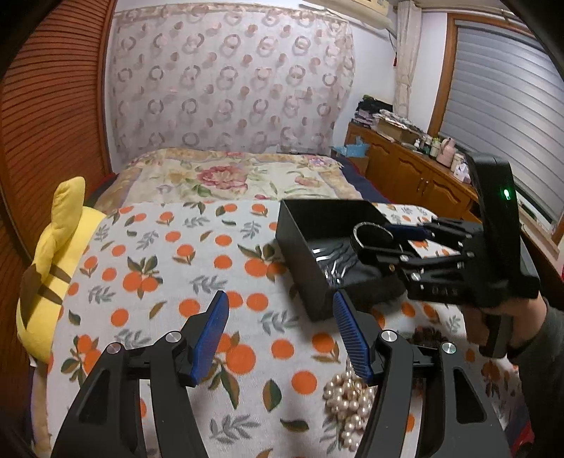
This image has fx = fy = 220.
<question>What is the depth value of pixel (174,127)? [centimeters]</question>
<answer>159.9</answer>
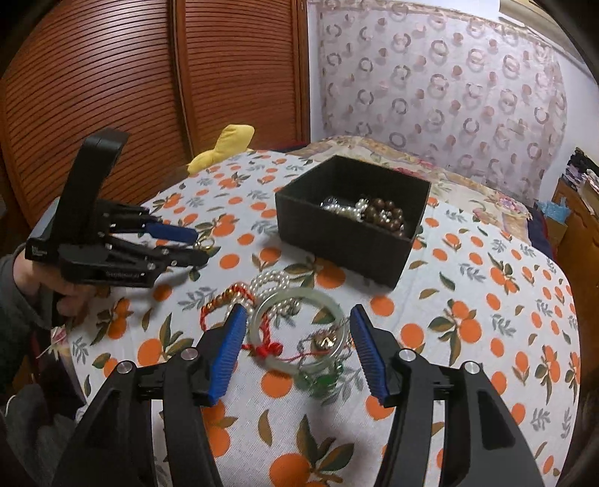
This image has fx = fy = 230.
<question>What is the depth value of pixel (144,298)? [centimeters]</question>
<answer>19.0</answer>
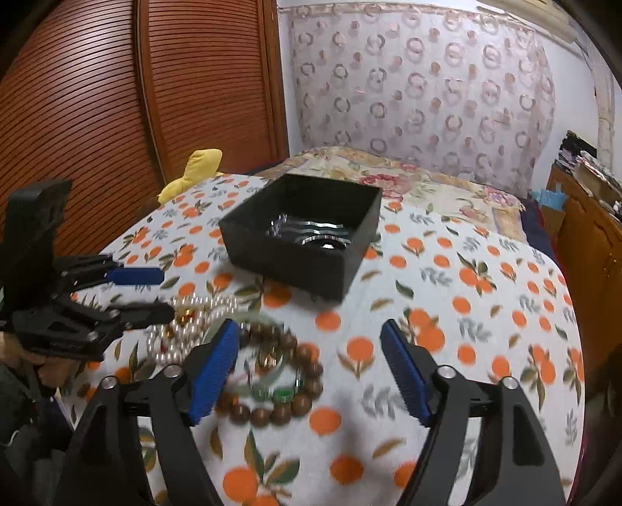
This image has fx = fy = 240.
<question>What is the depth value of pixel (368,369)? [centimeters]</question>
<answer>15.9</answer>
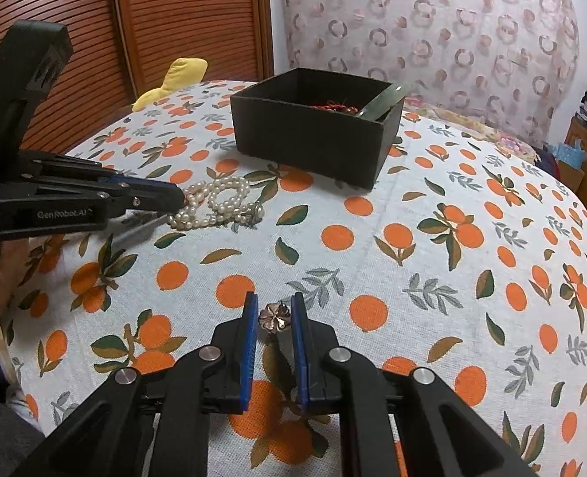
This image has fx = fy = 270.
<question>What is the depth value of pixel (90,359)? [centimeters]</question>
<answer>10.8</answer>
